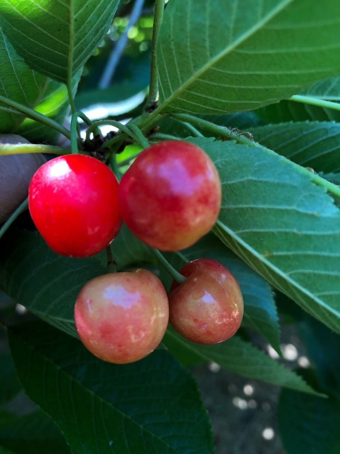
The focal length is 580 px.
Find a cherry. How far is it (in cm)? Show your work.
Pixel: (171, 194)
Endpoints: (157, 248), (184, 142)
Size in pixels = sqrt((184 - 157)**2 + (248 - 142)**2) = 109 px
Actual size ~ 1.9 cm
Distance = focal length * actual size / size in pixels = 580 * 1.9 / 109 = 10.1 cm
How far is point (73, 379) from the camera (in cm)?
16.6
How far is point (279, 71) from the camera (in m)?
0.109
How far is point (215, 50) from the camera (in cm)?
11.1
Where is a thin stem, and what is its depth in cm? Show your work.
Pixel: (214, 129)
Endpoints: (173, 113), (261, 146)
Size in pixels = sqrt((261 - 173)**2 + (146 - 113)**2) = 94 px
Actual size ~ 2.2 cm
Distance = focal length * actual size / size in pixels = 580 * 2.2 / 94 = 13.6 cm
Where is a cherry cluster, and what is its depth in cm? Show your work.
Pixel: (159, 222)
Endpoints: (85, 155), (195, 342)
Size in pixels = sqrt((195 - 85)**2 + (342 - 155)**2) = 217 px
Actual size ~ 4.1 cm
Distance = focal length * actual size / size in pixels = 580 * 4.1 / 217 = 11.0 cm
